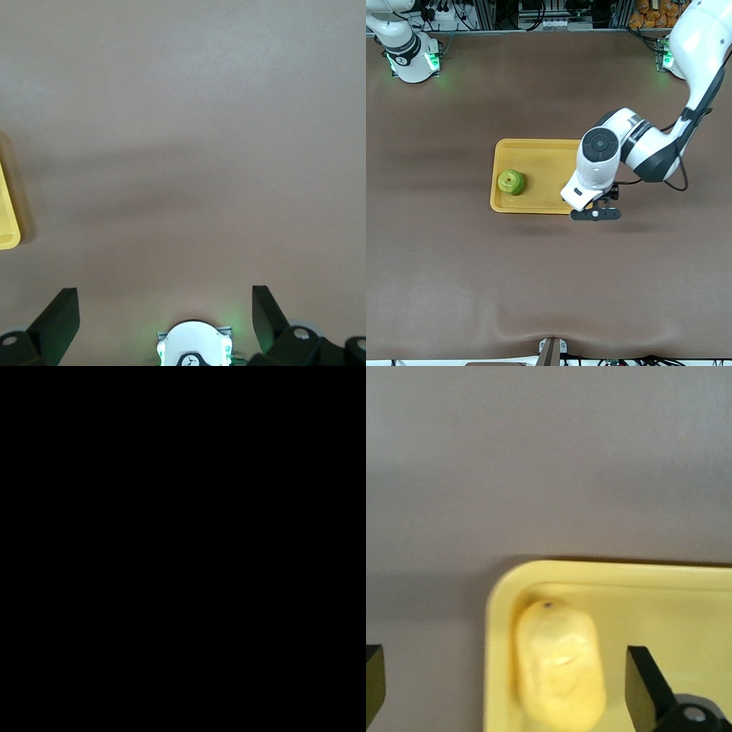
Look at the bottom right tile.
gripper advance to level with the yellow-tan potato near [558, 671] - 6.9 cm.
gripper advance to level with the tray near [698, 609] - 9.6 cm.
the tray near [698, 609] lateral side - Right.
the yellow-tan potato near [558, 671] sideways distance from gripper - 2.6 cm right.
